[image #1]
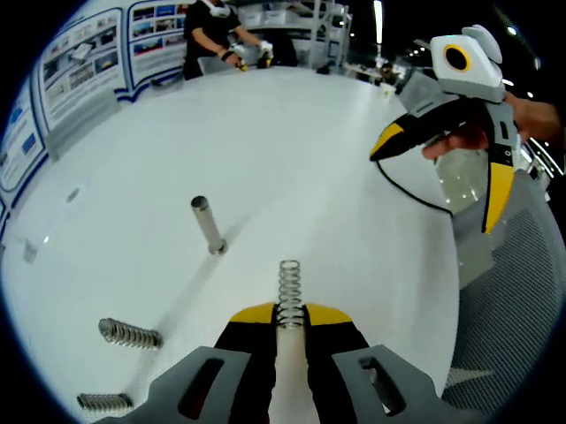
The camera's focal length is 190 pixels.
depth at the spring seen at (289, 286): 12.8 cm.
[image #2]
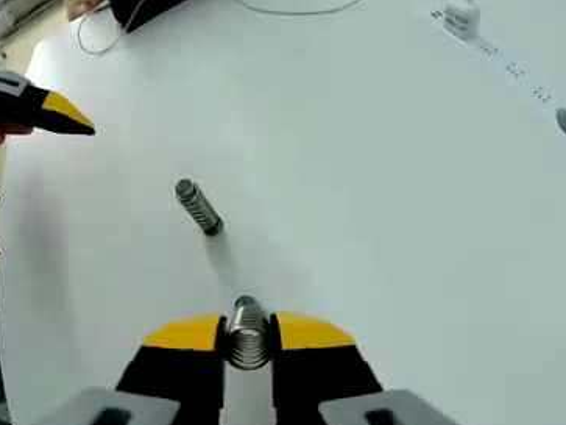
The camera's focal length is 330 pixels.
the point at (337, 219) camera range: 22.9 cm.
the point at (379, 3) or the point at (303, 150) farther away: The point at (379, 3).
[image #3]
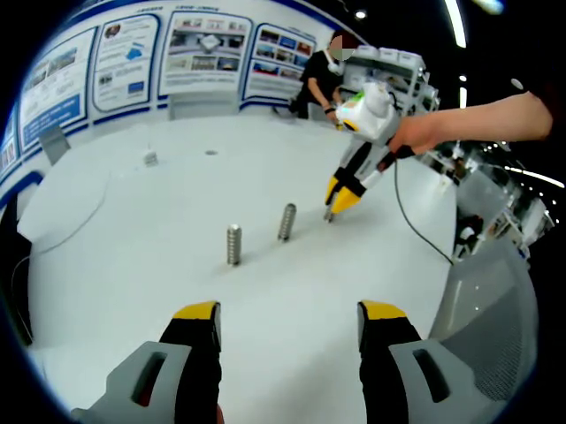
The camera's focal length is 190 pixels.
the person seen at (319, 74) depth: 109.0 cm.
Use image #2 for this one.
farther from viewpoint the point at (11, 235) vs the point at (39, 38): The point at (39, 38).
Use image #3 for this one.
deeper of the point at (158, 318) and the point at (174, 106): The point at (174, 106).
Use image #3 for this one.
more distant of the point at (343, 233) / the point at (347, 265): The point at (343, 233).
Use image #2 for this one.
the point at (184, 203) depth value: 19.5 cm.
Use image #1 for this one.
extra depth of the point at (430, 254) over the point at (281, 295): 3.5 cm.
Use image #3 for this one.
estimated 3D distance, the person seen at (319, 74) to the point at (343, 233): 134.7 cm.
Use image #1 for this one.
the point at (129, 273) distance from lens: 12.1 cm.
